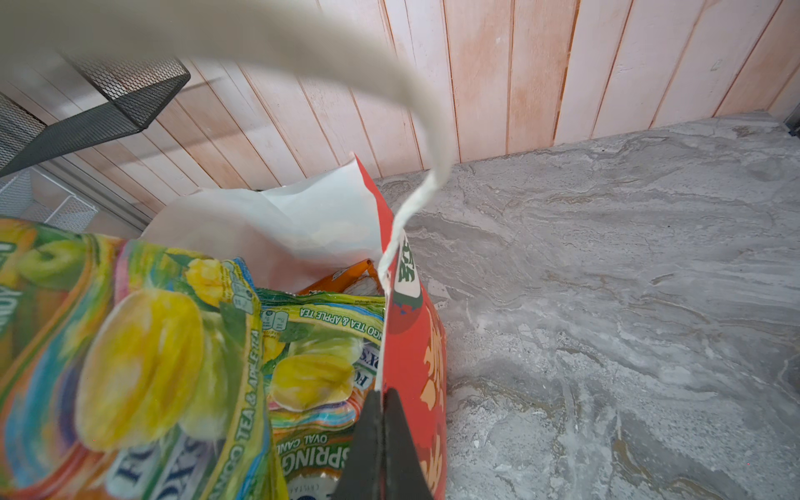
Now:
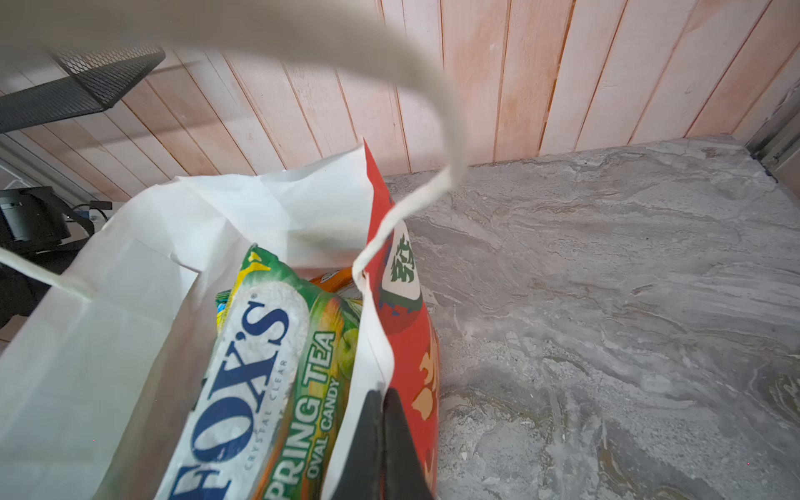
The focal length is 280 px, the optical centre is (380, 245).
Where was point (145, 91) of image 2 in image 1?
[174, 108]
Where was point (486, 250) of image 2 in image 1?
[498, 243]
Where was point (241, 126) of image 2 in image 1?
[260, 134]
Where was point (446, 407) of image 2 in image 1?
[458, 397]
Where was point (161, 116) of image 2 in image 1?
[189, 131]
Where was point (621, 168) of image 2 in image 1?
[642, 153]
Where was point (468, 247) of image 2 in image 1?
[481, 241]
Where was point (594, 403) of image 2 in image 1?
[608, 395]
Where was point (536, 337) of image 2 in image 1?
[549, 329]
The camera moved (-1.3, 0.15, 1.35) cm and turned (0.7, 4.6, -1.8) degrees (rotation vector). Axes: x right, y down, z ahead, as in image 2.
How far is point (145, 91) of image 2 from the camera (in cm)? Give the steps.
Match in image 1: (174, 108)
Lens distortion: small, but non-square pixels can throw off triangulation
Depth ~ 42.2 cm
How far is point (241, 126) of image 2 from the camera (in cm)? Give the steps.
Match in image 1: (260, 134)
Lens distortion: small
With the camera's turn undone = (260, 134) rotated by (-0.7, -4.6, 1.8) degrees = (237, 130)
Parallax in x = 237 - 241 = -4 px, too small to triangulate
Depth ~ 45.4 cm
